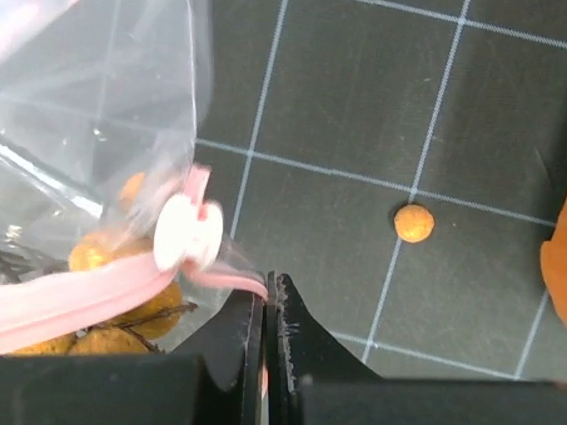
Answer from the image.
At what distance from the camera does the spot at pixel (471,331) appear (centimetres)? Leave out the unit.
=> 33.4
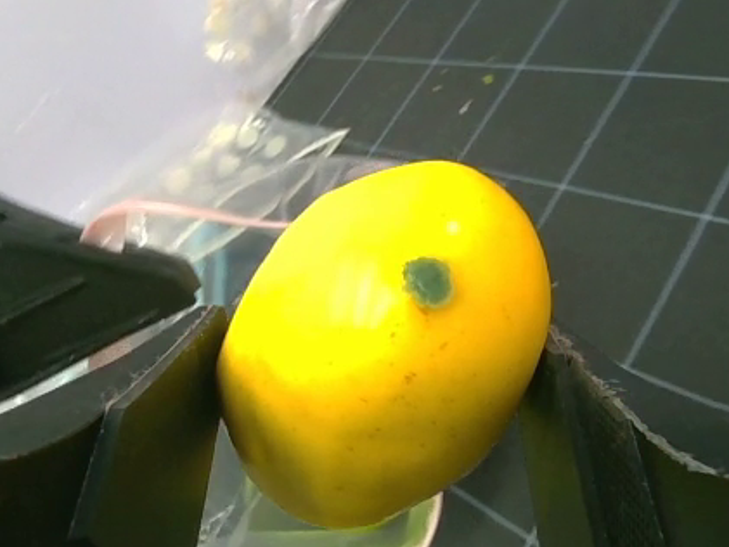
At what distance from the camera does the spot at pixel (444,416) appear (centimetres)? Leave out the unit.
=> 10.2
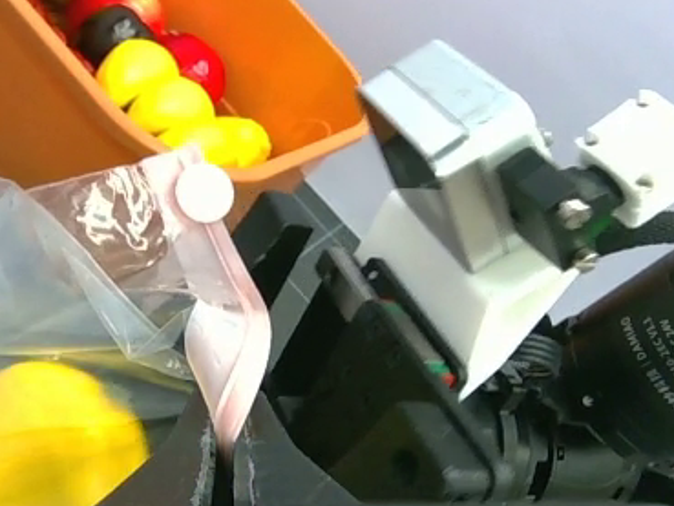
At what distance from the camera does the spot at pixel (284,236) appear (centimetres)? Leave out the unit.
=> 20.2
